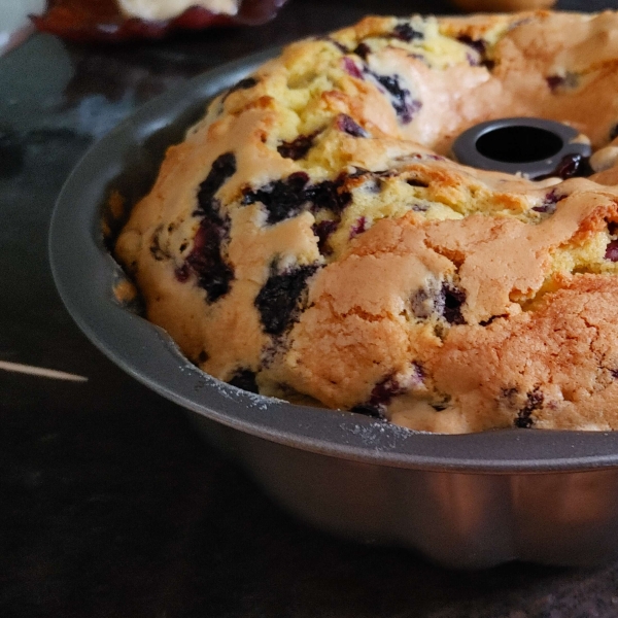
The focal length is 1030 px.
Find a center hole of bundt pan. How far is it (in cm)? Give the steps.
Position in the image: (519, 146)
Endpoints: (453, 146), (589, 145)
Size in pixels = sqrt((589 - 453)**2 + (146 - 145)**2) = 136 px
True size ~ 4.8 cm
Distance = focal length * true size / size in pixels = 1030 * 4.8 / 136 = 36.4 cm
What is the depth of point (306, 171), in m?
0.324
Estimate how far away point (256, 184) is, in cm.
32.3
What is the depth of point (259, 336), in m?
0.303
